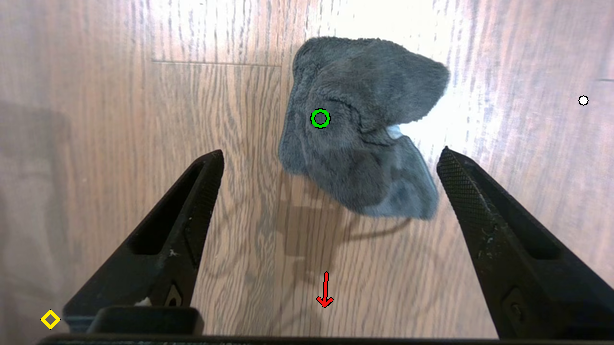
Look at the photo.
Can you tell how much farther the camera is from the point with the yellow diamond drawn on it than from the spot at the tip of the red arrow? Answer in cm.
6.4 cm
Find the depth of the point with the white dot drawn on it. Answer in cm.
25.1 cm
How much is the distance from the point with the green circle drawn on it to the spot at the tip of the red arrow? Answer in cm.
20.8 cm
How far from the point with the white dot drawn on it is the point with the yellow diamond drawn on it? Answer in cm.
62.0 cm
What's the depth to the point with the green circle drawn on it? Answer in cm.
22.2 cm
